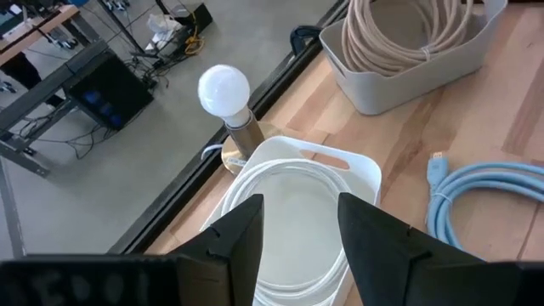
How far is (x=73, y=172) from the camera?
220.9cm

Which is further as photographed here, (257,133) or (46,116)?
(46,116)

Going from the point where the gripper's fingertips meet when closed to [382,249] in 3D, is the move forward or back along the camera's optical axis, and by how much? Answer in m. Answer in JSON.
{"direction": "back", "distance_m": 0.039}

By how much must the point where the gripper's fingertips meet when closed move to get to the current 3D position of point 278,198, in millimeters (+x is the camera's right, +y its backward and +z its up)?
(-5, -231, -33)

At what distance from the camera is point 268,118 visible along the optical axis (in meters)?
0.458

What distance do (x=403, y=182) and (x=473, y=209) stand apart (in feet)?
0.226

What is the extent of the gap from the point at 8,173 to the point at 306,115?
334.1cm

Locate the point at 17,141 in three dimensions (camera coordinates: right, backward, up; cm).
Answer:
(-213.3, -226.0, 12.0)

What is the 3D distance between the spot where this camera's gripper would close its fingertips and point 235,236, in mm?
45

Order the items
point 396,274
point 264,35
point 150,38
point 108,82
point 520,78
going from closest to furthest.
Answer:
point 396,274 → point 520,78 → point 108,82 → point 264,35 → point 150,38

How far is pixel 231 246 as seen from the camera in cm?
6.5

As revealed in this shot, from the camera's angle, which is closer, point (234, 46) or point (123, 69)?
point (123, 69)

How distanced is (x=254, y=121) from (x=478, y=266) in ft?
1.061

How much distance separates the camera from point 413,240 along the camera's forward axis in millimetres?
66

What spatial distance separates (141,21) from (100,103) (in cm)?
145.7

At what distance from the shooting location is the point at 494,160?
28.4 centimetres

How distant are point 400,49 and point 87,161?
253.2 cm

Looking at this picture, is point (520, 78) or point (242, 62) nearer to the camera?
point (520, 78)

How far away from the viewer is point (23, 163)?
2.234 m

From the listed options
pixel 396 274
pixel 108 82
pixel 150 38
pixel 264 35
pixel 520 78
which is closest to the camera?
pixel 396 274

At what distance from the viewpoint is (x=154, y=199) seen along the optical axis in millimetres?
1708

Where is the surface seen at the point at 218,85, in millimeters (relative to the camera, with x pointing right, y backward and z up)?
(-61, -295, 76)

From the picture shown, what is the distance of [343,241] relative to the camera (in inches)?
3.88

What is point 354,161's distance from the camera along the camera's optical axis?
262mm

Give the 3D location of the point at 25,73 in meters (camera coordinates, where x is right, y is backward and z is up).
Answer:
(-1.950, -2.130, 0.644)

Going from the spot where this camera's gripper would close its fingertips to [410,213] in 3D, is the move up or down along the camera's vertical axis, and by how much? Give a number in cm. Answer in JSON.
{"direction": "down", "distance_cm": 4.1}

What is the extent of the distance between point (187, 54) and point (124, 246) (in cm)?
270.5
